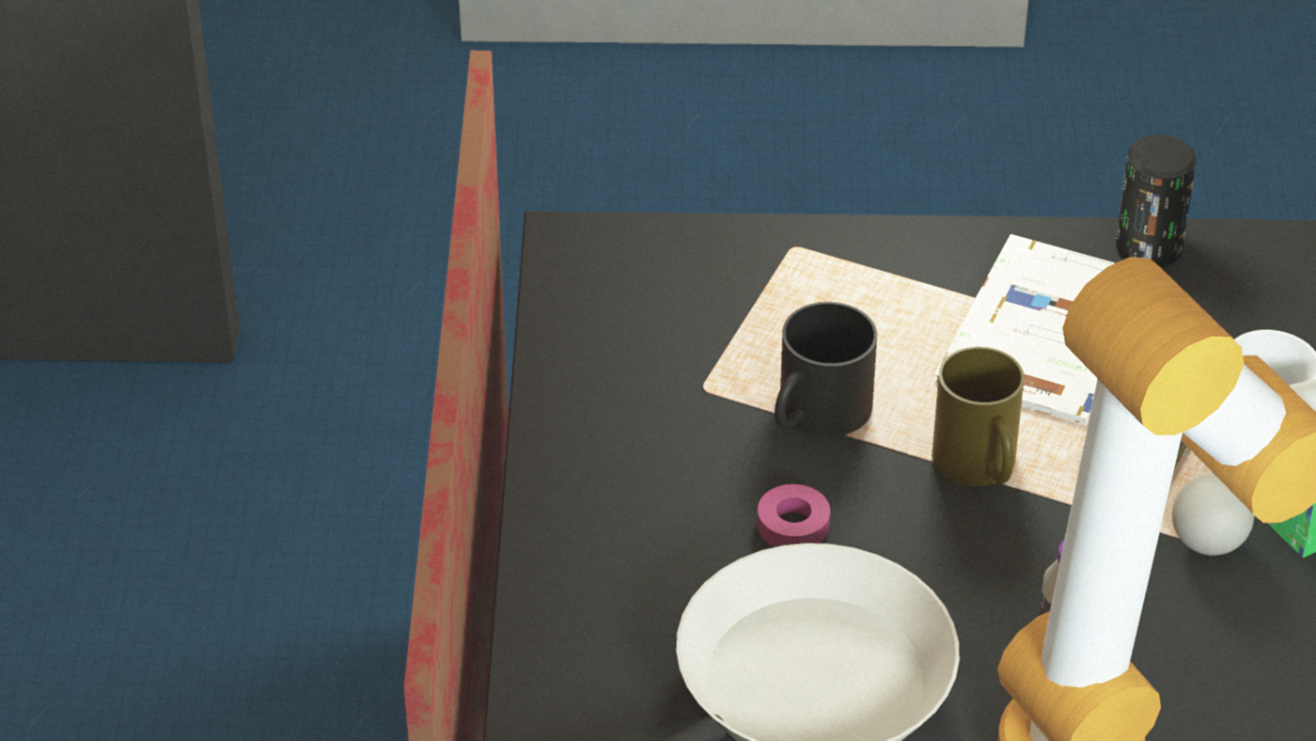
**How far is the ball at pixel (1210, 516) from where the picture was taken?**
That's 8.8 feet.

**Tell me the distance from the viewpoint to the pan at pixel (815, 648).**
8.7 feet from the camera.

**Please report the distance between the lens and the can at pixel (1155, 199).**
It's 9.7 feet away.

